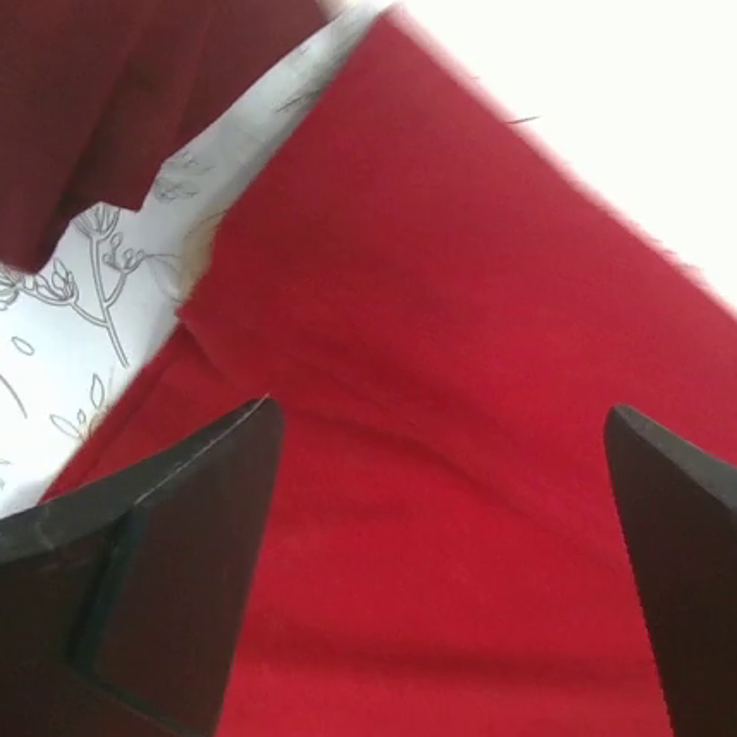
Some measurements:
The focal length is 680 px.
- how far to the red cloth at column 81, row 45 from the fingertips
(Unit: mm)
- The red cloth at column 81, row 45 is 99 mm away.
